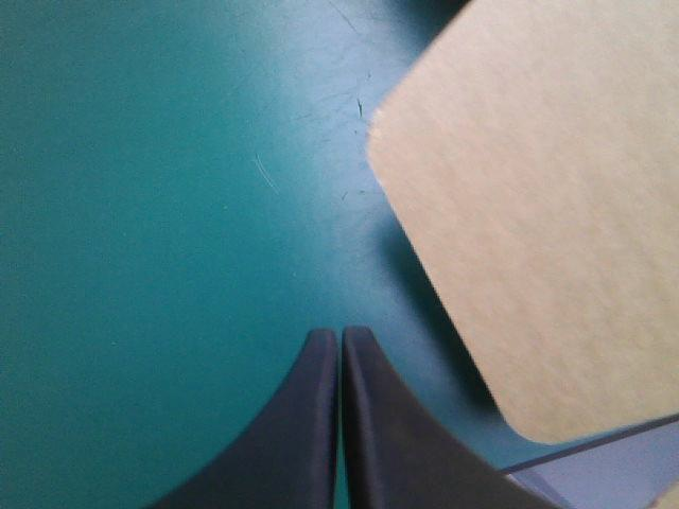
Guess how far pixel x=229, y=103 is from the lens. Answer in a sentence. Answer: Pixel x=229, y=103 has a depth from the camera of 22.7 cm.
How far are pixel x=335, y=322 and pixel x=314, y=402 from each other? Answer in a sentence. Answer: The estimated distance from pixel x=314, y=402 to pixel x=335, y=322 is 12.9 cm.
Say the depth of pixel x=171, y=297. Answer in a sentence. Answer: Relative to the camera, pixel x=171, y=297 sits at a depth of 21.8 cm.
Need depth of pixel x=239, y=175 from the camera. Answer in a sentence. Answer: The range from the camera to pixel x=239, y=175 is 22.3 cm.
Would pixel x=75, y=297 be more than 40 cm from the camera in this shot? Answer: no
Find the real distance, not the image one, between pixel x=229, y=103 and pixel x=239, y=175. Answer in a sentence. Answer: From pixel x=229, y=103 to pixel x=239, y=175 it is 3.2 cm.
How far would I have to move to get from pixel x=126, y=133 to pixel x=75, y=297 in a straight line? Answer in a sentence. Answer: As the crow flies, pixel x=126, y=133 to pixel x=75, y=297 is 7.3 cm.
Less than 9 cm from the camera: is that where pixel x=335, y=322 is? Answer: no
